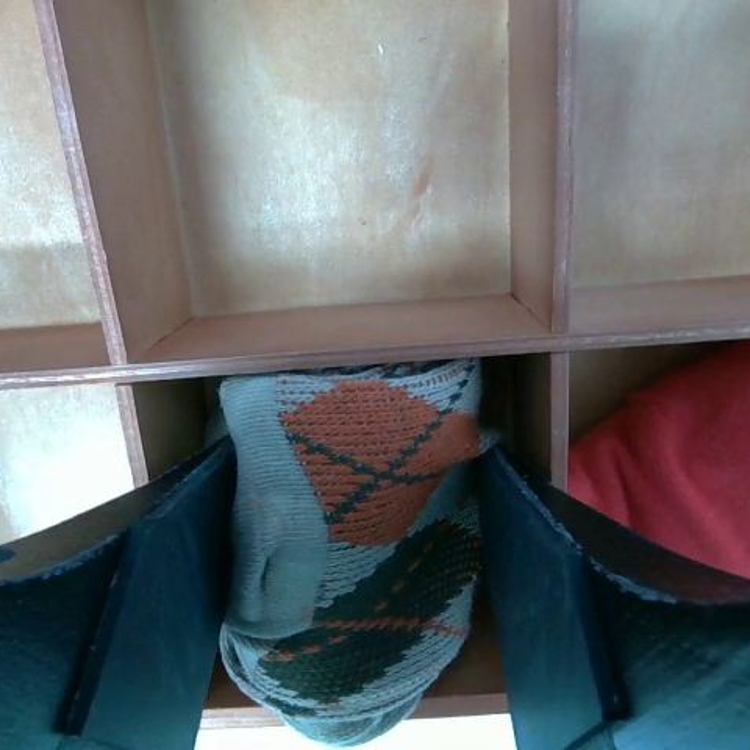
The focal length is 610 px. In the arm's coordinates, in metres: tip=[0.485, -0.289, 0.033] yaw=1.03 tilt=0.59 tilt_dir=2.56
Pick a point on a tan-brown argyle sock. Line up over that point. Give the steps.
Tan-brown argyle sock: pixel (360, 517)
Going straight down, the gripper lands at: (362, 451)
Error right in the picture ≈ 0.000 m
Error up in the picture ≈ 0.001 m
Picture right, in the arm's axes = (cos(yaw), sin(yaw)) = (cos(1.03), sin(1.03)) = (0.515, 0.857)
Picture up, in the arm's axes = (-sin(yaw), cos(yaw)) = (-0.857, 0.515)
Move = error right * picture right + error up * picture up = 0.000 * (0.515, 0.857) + 0.001 * (-0.857, 0.515) = (-0.001, 0.001) m
Target = tip + move = (0.485, -0.289) + (-0.001, 0.001) = (0.484, -0.288) m
Distance to move = sqrt((-0.001)^2 + 0.001^2) = 0.001 m
Lined up already (within 0.02 m)? 0.001 < 0.02, so yes
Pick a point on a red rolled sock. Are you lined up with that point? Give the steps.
Red rolled sock: pixel (733, 453)
Going straight down, the gripper lands at: (362, 451)
Error right in the picture ≈ 0.082 m
Error up in the picture ≈ 0.006 m
Picture right, in the arm's axes = (cos(yaw), sin(yaw)) = (cos(1.03), sin(1.03)) = (0.515, 0.857)
Picture up, in the arm's axes = (-sin(yaw), cos(yaw)) = (-0.857, 0.515)
Move = error right * picture right + error up * picture up = 0.082 * (0.515, 0.857) + 0.006 * (-0.857, 0.515) = (0.037, 0.073) m
Target = tip + move = (0.485, -0.289) + (0.037, 0.073) = (0.522, -0.216) m
Distance to move = sqrt(0.037^2 + 0.073^2) = 0.082 m
Lined up (within 0.02 m)? 0.082 >= 0.02, so no
